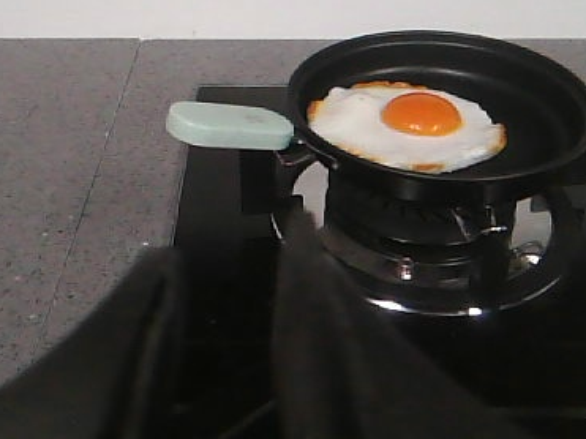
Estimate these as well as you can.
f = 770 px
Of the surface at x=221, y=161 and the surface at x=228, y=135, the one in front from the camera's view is the surface at x=228, y=135.
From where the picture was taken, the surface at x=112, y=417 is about 7.4 centimeters away.
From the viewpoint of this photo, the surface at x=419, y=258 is 42.9 centimeters away.
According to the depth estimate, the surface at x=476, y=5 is 68.5 centimeters from the camera.
